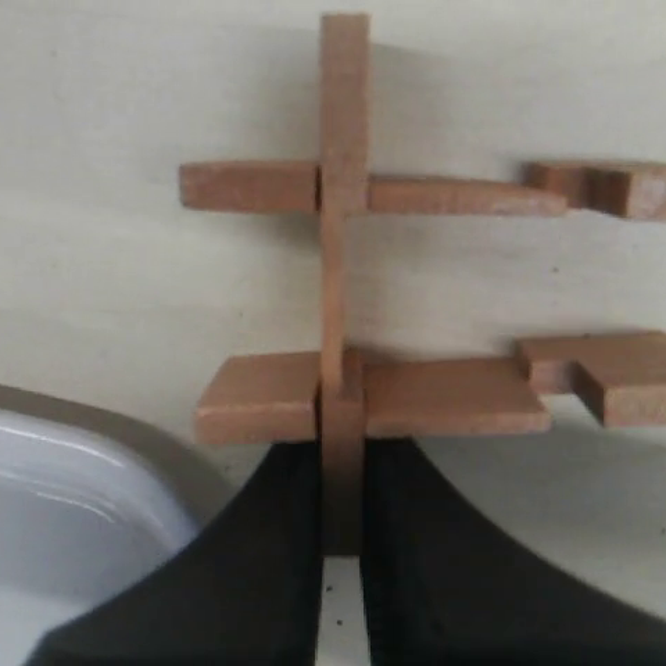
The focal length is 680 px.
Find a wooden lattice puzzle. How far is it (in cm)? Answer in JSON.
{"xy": [643, 378], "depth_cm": 9.9}
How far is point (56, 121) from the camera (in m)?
0.114
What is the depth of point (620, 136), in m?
0.107
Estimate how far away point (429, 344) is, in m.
0.118
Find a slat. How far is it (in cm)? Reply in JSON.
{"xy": [257, 401], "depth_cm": 9.7}
